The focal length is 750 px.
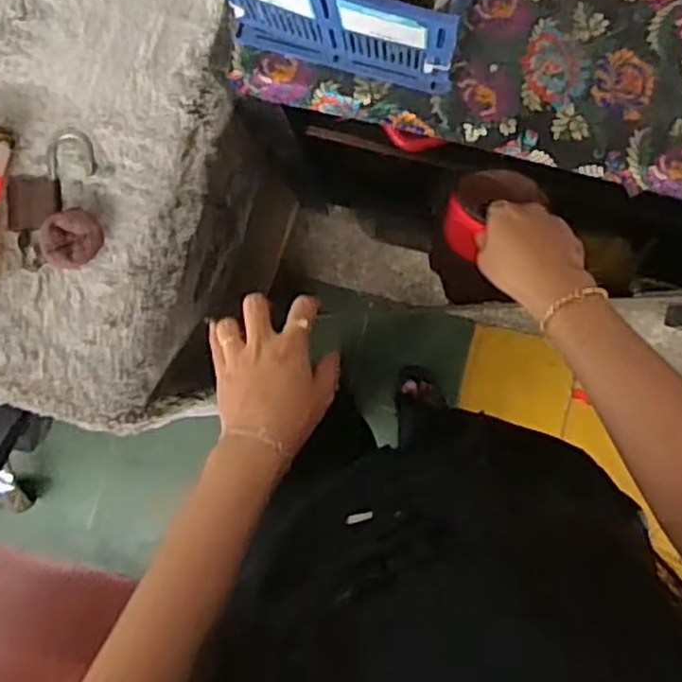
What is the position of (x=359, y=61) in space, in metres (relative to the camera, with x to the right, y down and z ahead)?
(0.014, -0.213, 0.544)

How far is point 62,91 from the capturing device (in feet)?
2.150

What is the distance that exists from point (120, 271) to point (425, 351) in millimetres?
870

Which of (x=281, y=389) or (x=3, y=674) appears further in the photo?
(x=3, y=674)

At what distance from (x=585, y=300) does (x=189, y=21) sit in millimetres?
422

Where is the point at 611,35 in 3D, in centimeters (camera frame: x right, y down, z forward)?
(21.2, -23.8, 54.5)

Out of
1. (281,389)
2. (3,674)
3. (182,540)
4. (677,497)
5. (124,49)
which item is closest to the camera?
(677,497)

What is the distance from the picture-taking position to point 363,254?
4.566 ft

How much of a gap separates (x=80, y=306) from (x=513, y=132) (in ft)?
1.302

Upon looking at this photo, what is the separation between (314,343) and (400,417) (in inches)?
7.86

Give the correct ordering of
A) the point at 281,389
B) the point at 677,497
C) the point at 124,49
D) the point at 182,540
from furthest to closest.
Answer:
the point at 124,49 → the point at 281,389 → the point at 182,540 → the point at 677,497

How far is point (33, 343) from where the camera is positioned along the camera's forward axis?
670 mm

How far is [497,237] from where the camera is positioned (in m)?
0.565

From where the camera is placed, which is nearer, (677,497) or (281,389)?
(677,497)

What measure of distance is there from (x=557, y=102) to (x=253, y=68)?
23.7cm

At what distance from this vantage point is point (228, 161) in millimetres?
715

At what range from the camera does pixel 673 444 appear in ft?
1.469

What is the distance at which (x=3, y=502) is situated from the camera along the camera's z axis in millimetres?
1355

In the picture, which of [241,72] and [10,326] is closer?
[241,72]

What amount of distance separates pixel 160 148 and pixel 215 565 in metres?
0.353

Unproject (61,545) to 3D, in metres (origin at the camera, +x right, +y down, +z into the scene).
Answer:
(-0.491, 0.352, 1.428)

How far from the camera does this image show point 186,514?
499 millimetres

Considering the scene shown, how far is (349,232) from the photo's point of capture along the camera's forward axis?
4.518 feet
